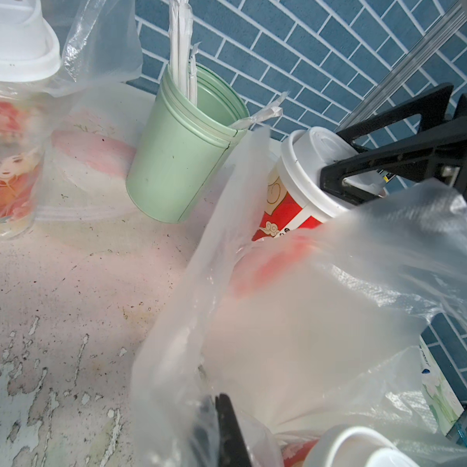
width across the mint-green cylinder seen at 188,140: 4.0 in.
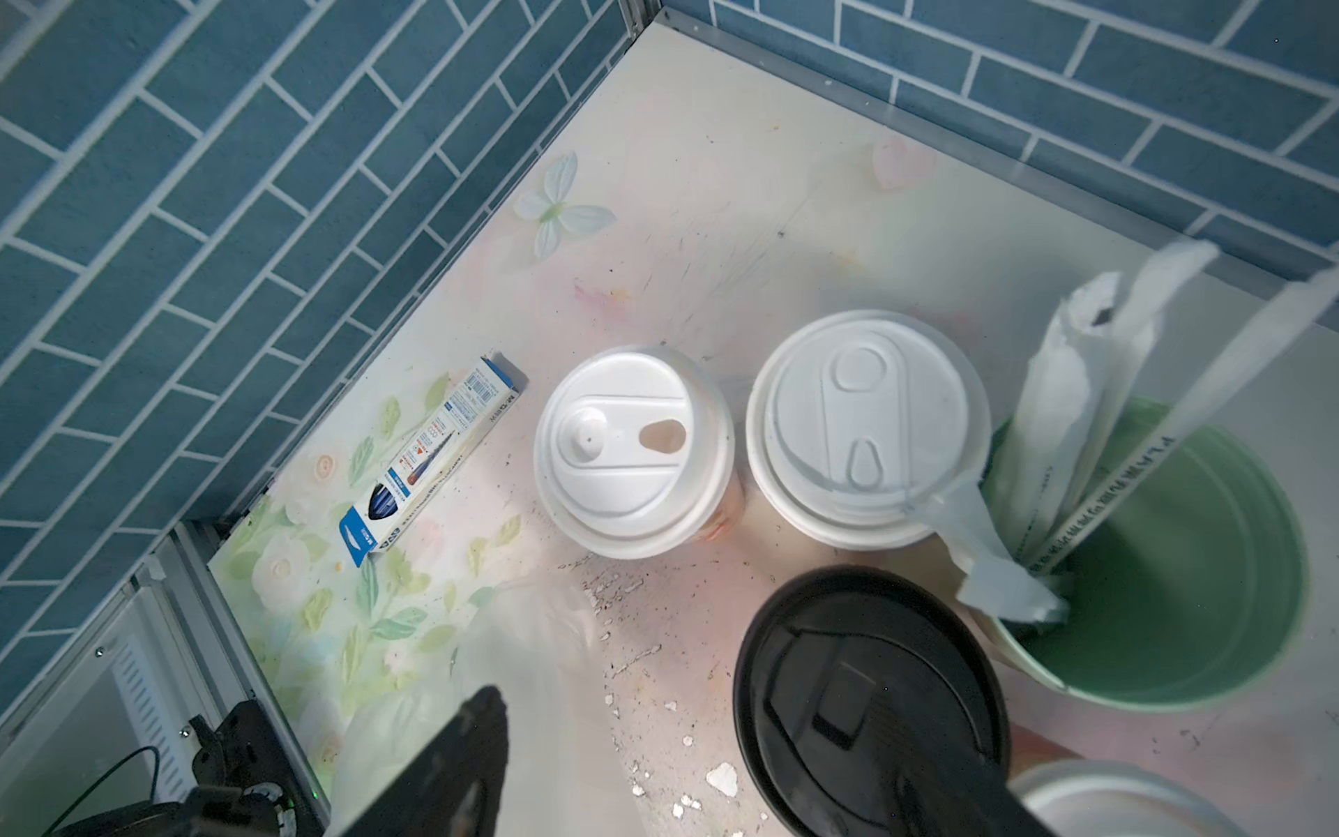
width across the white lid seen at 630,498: 3.5 in.
